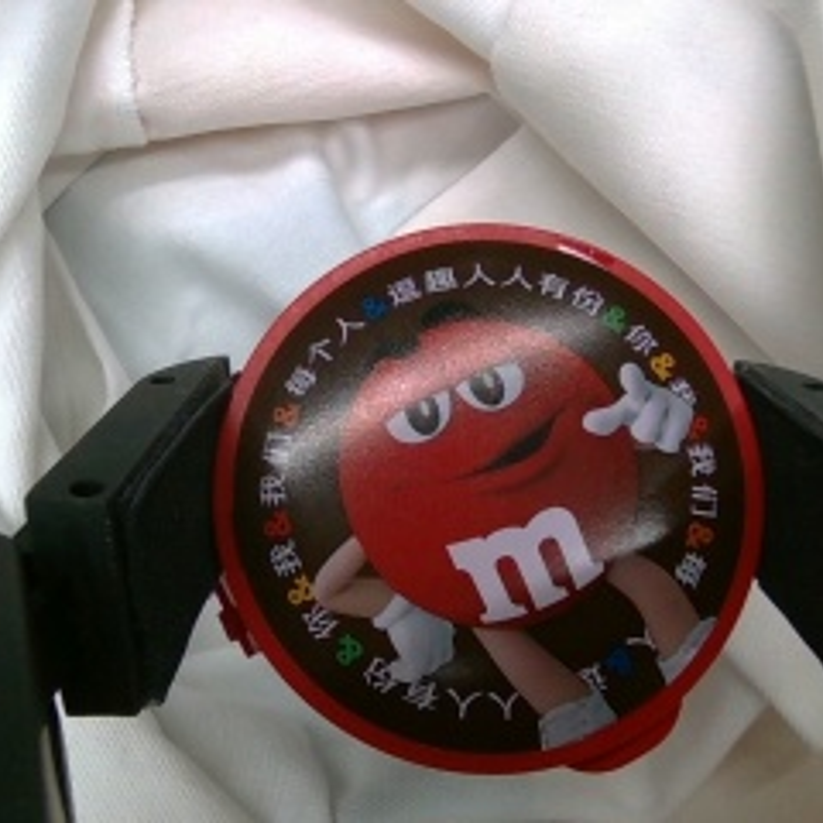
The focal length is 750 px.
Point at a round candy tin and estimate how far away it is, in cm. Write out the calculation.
Location: (488, 468)
Endpoints: (217, 498), (759, 498)
Apparent size = 759 - 217 = 542 px
Physical size ~ 5.8 cm
Distance from the camera = focal length * physical size / apparent size = 750 * 5.8 / 542 = 8.0 cm
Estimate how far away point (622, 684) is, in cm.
7.6
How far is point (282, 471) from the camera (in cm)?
8.0
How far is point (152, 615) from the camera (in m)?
0.070
